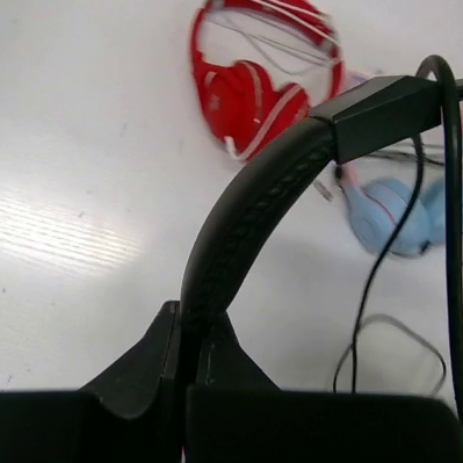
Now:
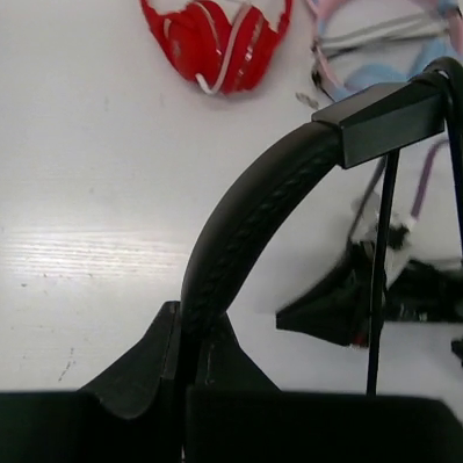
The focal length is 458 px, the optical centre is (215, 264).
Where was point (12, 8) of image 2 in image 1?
out of view
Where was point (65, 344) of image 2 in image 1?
[4, 370]
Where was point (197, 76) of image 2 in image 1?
[227, 137]
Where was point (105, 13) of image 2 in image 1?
[149, 37]
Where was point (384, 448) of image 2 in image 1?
on the gripper
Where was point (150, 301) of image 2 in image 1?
[109, 347]
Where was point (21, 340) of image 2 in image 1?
out of view
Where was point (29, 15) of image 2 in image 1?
[69, 12]
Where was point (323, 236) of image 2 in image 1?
[300, 327]
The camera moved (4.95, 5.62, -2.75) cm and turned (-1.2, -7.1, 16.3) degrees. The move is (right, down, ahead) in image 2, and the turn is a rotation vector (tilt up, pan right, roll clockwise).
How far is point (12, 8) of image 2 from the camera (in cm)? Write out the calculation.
Match in image 1: out of view, so can't triangulate
Depth by eye ≈ 52.7 cm
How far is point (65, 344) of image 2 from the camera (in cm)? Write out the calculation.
Match in image 1: (4, 370)
Lens distortion: small
With the camera's turn undone = (4, 370) rotated by (1.2, 7.1, -16.3) degrees = (104, 400)
Shift in y = 400 − 344 = 56 px
Pixels from centre = 400 − 264 = 136 px
Depth = (focal length × move down − pixels from centre × move ahead) ÷ shift = (458 × 5.62 − 136 × (-2.75)) ÷ 56 = (2573.96 − (-374)) ÷ 56 = 2947.96 ÷ 56 = 52.6 cm
